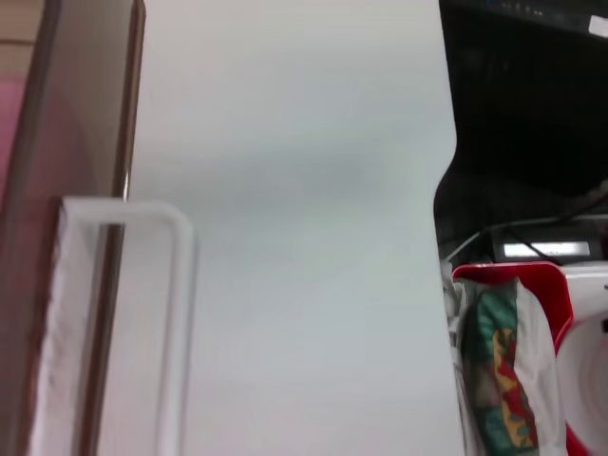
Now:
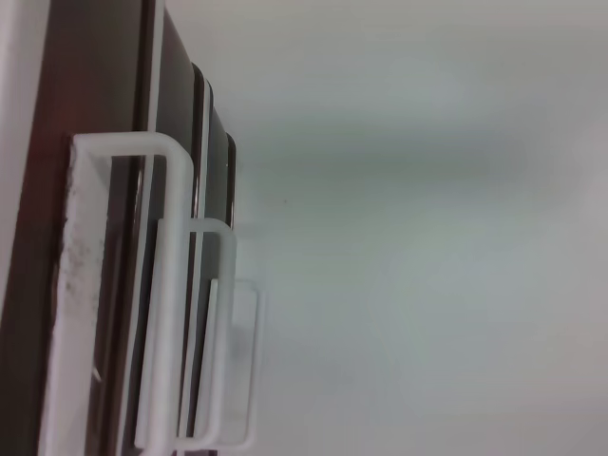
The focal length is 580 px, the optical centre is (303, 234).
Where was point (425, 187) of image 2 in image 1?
[255, 202]
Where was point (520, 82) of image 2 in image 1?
[343, 95]
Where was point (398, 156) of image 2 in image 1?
[227, 172]
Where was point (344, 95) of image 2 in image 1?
[169, 114]
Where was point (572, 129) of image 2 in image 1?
[394, 138]
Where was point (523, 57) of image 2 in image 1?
[345, 71]
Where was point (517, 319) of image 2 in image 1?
[350, 326]
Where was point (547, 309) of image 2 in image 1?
[378, 313]
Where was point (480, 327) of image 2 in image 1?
[314, 338]
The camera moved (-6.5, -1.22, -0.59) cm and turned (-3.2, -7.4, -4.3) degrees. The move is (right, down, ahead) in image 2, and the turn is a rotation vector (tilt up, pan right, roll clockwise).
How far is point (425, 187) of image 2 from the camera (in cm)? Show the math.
In image 1: (255, 202)
Lens distortion: small
Without the rotation = (255, 202) rotated by (3.2, 7.4, 4.3) degrees = (334, 169)
Disparity in x = 334 − 425 = -91 px
Pixels from centre = 334 − 303 = 31 px
Depth = (focal length × move right − pixels from centre × move ahead) / disparity = (580 × (-6.5) − 31 × (-0.59)) / (-91) = (-3770 − (-18.29)) / (-91) = -3751.71 / (-91) = 41.2 cm
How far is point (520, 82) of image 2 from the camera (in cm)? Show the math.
In image 1: (343, 95)
Lens distortion: small
Without the rotation = (343, 95) rotated by (3.2, 7.4, 4.3) degrees = (433, 64)
Disparity in x = 433 − 520 = -87 px
Pixels from centre = 433 − 303 = 130 px
Depth = (focal length × move right − pixels from centre × move ahead) / disparity = (580 × (-6.5) − 130 × (-0.59)) / (-87) = (-3770 − (-76.7)) / (-87) = -3693.3 / (-87) = 42.5 cm
